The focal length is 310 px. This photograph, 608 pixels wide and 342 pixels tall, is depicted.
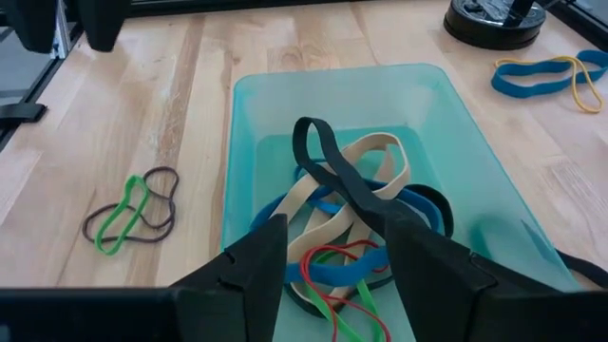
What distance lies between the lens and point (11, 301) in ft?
0.115

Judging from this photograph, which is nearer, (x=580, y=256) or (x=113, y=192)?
(x=580, y=256)

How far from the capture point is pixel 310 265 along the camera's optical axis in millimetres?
202

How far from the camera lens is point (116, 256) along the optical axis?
24.0cm

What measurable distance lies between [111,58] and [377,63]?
36.0 centimetres

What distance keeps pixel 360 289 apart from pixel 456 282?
0.152 m

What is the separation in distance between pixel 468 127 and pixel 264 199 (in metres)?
0.174

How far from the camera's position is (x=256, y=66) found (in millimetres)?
398

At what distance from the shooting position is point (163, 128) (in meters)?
0.329

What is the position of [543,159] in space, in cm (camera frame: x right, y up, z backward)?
(22.7, 1.3, -29.1)

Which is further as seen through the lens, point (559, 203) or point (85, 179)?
point (85, 179)

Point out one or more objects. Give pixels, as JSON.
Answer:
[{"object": "bands", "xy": [338, 252]}]

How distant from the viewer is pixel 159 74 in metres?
0.392

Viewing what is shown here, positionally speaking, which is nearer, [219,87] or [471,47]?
[219,87]

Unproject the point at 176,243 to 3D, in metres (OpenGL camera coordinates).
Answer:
(-0.104, -0.056, -0.245)

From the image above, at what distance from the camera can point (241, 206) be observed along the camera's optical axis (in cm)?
24.4

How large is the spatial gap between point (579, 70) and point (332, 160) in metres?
0.347

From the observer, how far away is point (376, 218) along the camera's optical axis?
0.191 meters
